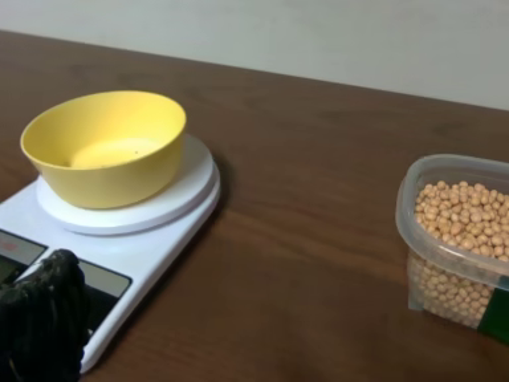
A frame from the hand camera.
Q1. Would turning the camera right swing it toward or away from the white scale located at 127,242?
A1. away from

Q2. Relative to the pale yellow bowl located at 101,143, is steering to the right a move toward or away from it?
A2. away from

